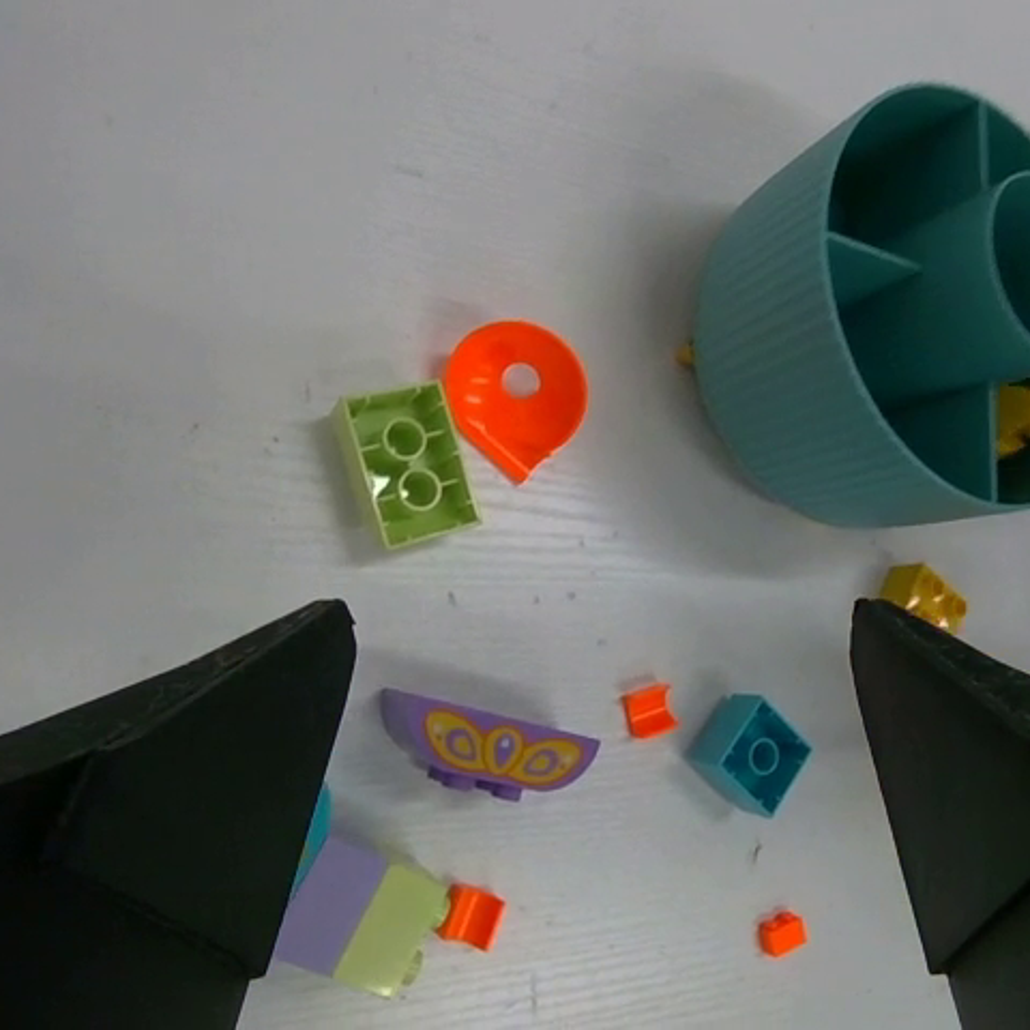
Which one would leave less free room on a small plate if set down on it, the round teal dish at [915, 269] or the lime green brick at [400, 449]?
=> The round teal dish.
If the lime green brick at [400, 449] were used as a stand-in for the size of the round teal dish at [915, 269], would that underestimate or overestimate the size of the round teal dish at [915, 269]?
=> Underestimate.
